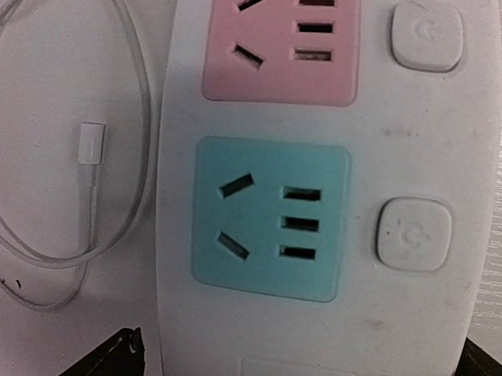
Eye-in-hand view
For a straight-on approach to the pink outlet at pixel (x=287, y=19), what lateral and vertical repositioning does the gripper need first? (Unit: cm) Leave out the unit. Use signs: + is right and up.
0.0, 8.9
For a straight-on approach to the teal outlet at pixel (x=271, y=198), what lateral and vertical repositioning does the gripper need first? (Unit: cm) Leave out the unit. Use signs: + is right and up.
-0.3, 5.5
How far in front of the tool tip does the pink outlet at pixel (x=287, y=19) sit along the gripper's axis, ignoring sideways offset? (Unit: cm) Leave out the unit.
1.1
